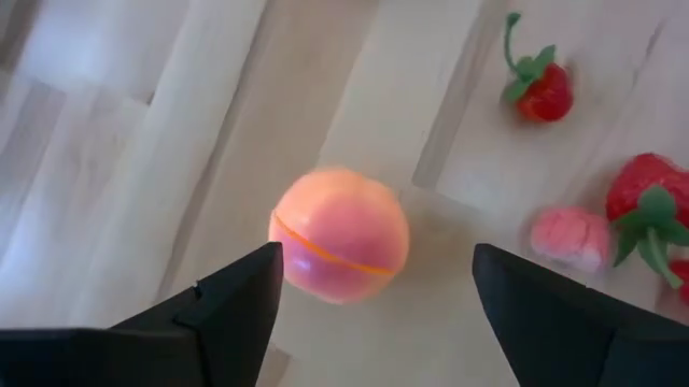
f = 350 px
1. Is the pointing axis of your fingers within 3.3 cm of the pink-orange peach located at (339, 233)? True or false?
true
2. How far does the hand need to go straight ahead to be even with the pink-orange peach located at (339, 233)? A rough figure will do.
2 cm
